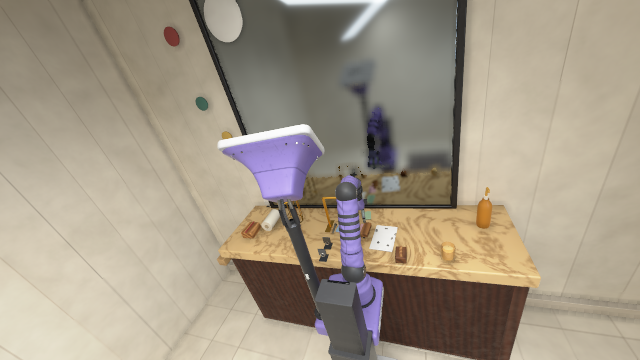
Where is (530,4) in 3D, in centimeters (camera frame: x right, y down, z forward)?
(92.4, -77.1, 106.9)

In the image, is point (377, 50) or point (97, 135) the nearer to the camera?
point (377, 50)

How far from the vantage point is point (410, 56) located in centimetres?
128.2

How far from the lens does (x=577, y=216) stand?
4.836 ft

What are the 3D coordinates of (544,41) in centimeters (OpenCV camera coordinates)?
(103.0, -63.6, 111.7)

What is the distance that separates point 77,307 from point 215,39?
1.992 meters

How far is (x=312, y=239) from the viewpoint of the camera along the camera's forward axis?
170.1 centimetres

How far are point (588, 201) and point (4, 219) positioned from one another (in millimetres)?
3317

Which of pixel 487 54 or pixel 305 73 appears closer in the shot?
pixel 487 54

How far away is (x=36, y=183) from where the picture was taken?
1474mm

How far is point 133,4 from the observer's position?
161.1cm

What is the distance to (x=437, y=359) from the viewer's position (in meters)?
1.716

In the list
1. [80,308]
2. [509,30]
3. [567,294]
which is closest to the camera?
[509,30]

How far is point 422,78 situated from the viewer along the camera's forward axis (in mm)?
1318

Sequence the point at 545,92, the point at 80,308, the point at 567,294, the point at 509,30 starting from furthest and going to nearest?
the point at 567,294 > the point at 80,308 > the point at 545,92 > the point at 509,30

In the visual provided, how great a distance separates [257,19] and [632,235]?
2542 millimetres

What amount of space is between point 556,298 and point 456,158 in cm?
140.4

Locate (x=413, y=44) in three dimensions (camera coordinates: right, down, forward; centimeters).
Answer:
(48.1, -69.7, 125.1)

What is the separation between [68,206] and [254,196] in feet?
4.028

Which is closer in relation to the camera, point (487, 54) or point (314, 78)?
point (487, 54)

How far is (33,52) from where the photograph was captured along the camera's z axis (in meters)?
1.485

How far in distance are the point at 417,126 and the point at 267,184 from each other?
1050 mm

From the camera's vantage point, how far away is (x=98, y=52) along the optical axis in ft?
5.885
